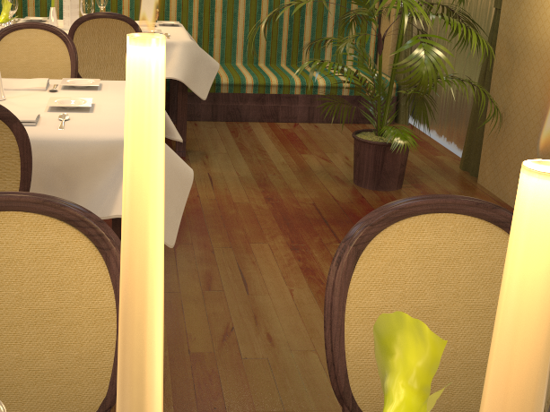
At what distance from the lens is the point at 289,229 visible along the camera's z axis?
3982mm

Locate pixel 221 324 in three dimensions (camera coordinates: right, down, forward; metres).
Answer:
(-0.20, 0.44, 2.98)

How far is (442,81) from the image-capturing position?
4.30m

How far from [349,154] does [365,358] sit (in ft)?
13.2

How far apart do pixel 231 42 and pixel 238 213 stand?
9.21 feet

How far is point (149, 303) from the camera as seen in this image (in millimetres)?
346

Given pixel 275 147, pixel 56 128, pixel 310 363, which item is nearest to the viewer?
pixel 56 128

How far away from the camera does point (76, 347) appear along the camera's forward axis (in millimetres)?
1365

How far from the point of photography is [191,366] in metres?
2.68

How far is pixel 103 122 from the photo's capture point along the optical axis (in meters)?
2.70

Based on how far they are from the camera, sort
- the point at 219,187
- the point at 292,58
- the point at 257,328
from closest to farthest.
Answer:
1. the point at 257,328
2. the point at 219,187
3. the point at 292,58

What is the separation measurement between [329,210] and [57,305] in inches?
120

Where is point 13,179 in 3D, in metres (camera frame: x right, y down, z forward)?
(-0.75, -0.08, 2.24)

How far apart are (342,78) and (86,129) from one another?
13.0 feet

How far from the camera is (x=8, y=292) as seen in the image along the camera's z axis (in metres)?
1.33

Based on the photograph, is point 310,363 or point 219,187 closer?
point 310,363

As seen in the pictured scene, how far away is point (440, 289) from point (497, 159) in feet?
11.2

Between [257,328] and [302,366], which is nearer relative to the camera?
[302,366]

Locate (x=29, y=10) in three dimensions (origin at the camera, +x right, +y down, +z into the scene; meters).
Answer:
(-1.98, -1.58, 6.20)

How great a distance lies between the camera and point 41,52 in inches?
147

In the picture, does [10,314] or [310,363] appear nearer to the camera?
[10,314]

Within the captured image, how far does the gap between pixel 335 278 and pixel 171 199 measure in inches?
50.8

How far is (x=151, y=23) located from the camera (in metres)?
0.31
